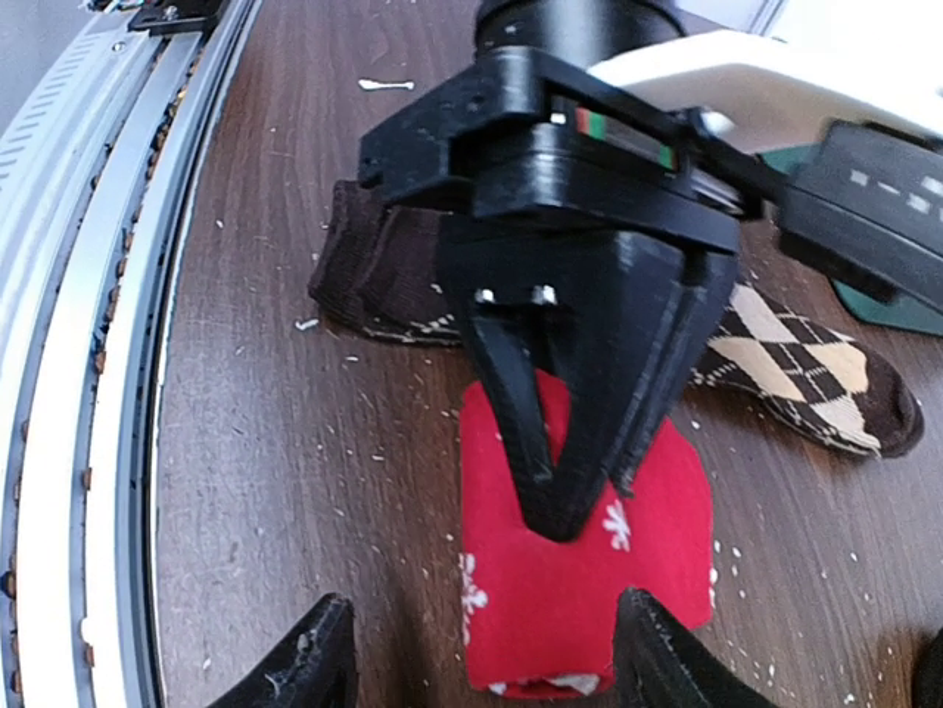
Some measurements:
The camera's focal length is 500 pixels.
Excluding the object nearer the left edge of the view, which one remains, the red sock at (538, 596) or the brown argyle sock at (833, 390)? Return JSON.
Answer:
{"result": "the brown argyle sock"}
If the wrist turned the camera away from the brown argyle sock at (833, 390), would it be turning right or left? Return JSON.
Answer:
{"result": "left"}
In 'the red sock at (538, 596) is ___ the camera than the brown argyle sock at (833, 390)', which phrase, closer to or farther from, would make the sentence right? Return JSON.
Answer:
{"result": "closer to"}
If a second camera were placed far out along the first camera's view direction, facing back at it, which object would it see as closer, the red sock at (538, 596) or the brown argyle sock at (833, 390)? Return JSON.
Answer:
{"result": "the brown argyle sock"}
